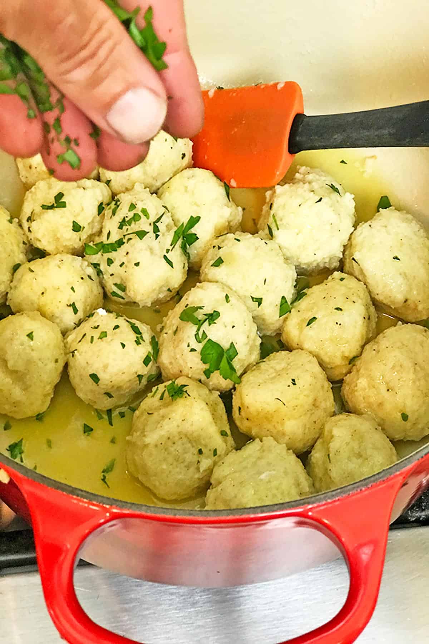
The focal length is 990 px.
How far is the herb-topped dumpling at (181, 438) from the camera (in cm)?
36.5
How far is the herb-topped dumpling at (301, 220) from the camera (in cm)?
41.7
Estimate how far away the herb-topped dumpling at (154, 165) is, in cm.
42.9
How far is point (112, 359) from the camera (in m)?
0.39
